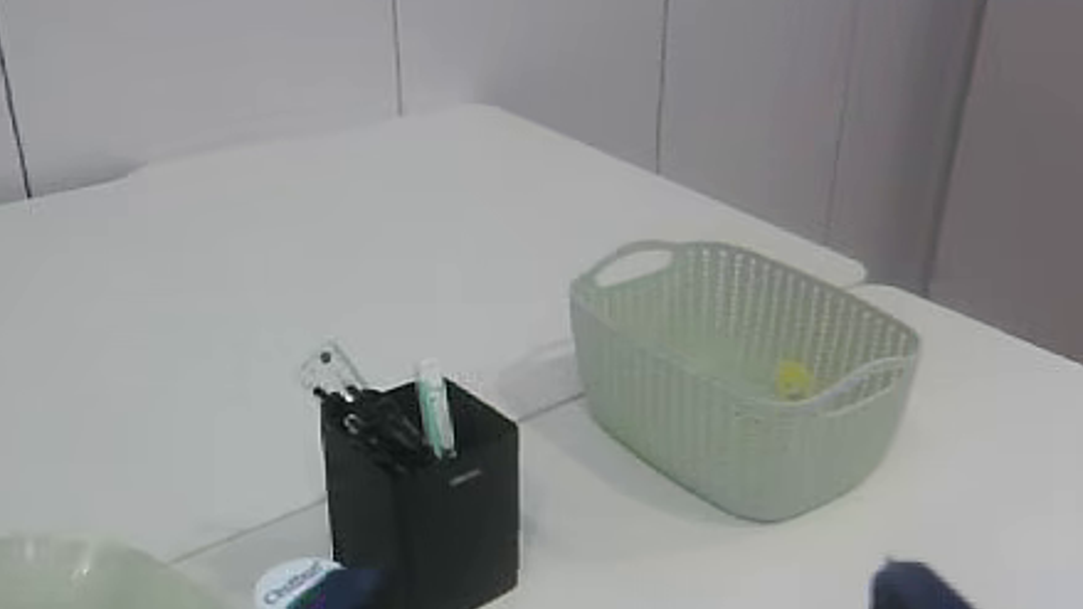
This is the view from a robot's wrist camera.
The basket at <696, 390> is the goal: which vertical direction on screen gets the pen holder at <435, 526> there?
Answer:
up
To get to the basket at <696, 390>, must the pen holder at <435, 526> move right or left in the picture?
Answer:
right
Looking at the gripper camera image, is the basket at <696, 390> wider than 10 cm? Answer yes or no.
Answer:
yes
